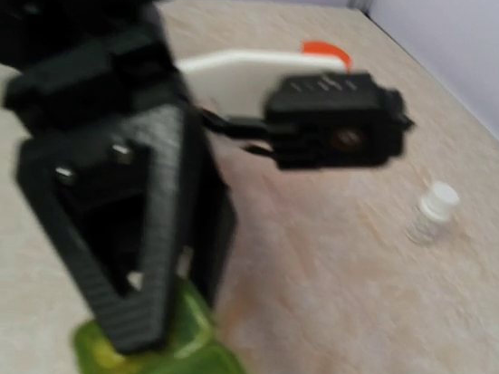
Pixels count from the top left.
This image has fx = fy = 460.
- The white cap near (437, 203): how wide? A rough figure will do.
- 3 centimeters
